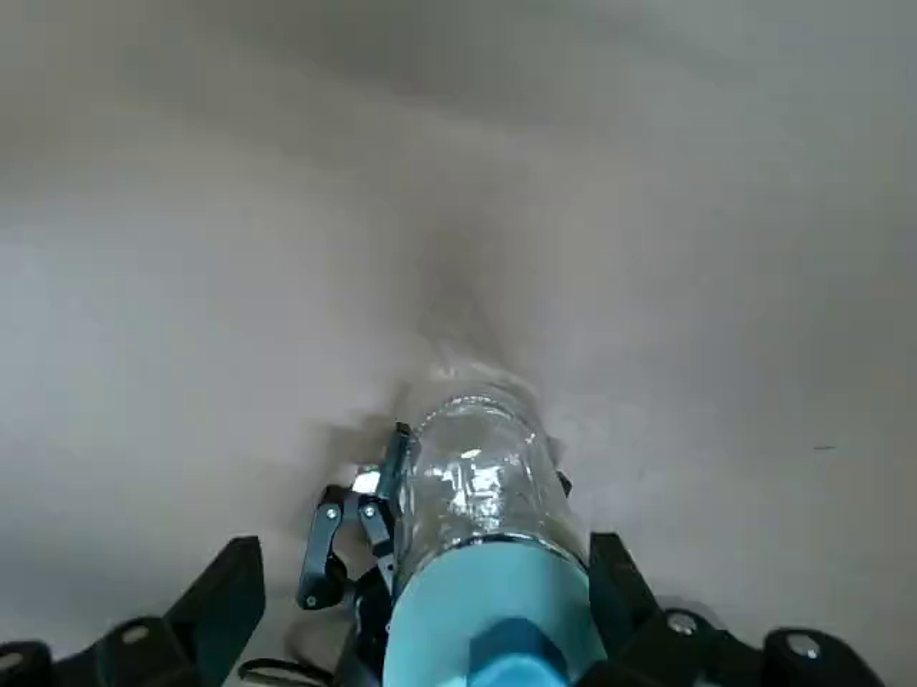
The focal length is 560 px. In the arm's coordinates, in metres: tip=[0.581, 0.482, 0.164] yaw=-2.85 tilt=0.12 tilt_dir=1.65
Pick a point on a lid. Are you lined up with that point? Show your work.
Lid: pixel (487, 617)
Going straight down, the gripper lands at: (453, 379)
Error right in the picture ~ 0.015 m
Error up in the picture ~ -0.008 m
Picture right, in the arm's axes = (cos(yaw), sin(yaw)) = (cos(-2.85), sin(-2.85)) = (-0.958, -0.287)
Picture up, in the arm's axes = (-sin(yaw), cos(yaw)) = (0.287, -0.958)
Move = error right * picture right + error up * picture up = 0.015 * (-0.958, -0.287) + (-0.008) * (0.287, -0.958) = (-0.017, 0.003) m
Target = tip + move = (0.581, 0.482) + (-0.017, 0.003) = (0.564, 0.485) m
Length of the move = sqrt((-0.017)**2 + 0.003**2) = 0.017 m
Lined up (within 0.02 m)? 0.017 < 0.02, so yes
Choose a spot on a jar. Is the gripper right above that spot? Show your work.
Jar: pixel (473, 480)
Going straight down, the gripper lands at: (453, 379)
Error right in the picture ~ 0.011 m
Error up in the picture ~ -0.003 m
Picture right, in the arm's axes = (cos(yaw), sin(yaw)) = (cos(-2.85), sin(-2.85)) = (-0.958, -0.287)
Picture up, in the arm's axes = (-sin(yaw), cos(yaw)) = (0.287, -0.958)
Move = error right * picture right + error up * picture up = 0.011 * (-0.958, -0.287) + (-0.003) * (0.287, -0.958) = (-0.011, 0.000) m
Target = tip + move = (0.581, 0.482) + (-0.011, 0.000) = (0.570, 0.482) m
Length of the move = sqrt((-0.011)**2 + 0.000**2) = 0.011 m
Lined up (within 0.02 m)? 0.011 < 0.02, so yes
